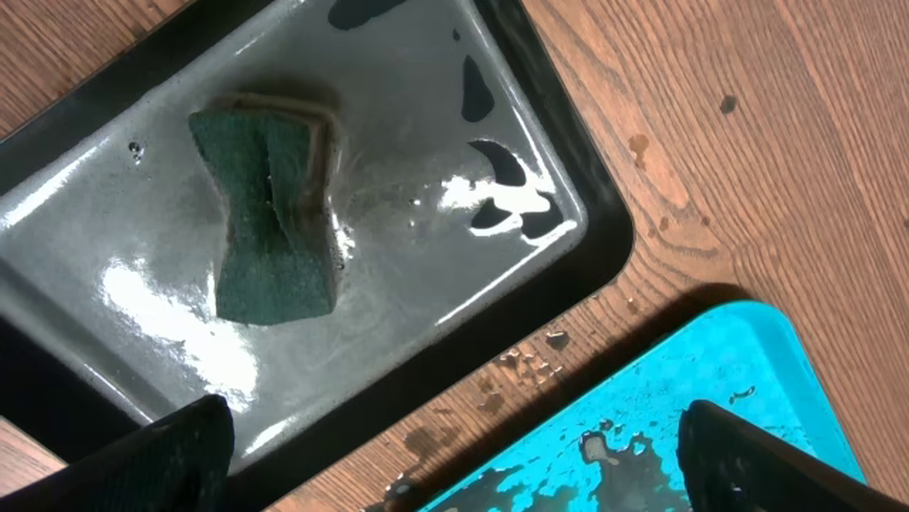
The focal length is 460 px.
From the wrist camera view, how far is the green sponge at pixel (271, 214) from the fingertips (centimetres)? I estimate 13.1 cm.
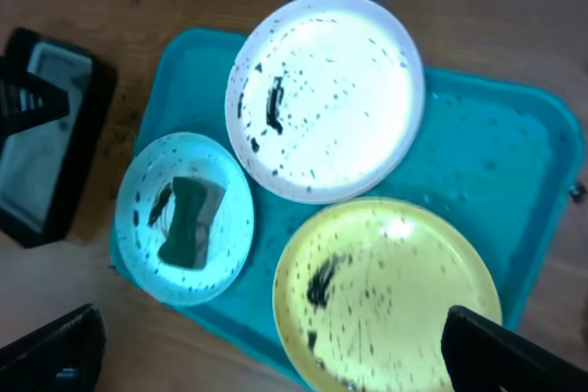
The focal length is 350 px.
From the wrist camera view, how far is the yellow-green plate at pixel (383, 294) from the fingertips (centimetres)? I estimate 24.4 cm.
